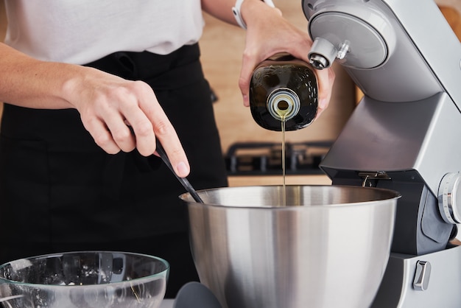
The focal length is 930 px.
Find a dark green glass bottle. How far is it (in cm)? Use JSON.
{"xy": [283, 93], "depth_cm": 91.5}
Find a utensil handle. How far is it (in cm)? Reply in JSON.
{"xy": [179, 178], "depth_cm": 83.4}
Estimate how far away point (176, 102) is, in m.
1.259
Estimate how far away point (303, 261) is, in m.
0.770
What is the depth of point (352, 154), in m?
0.950
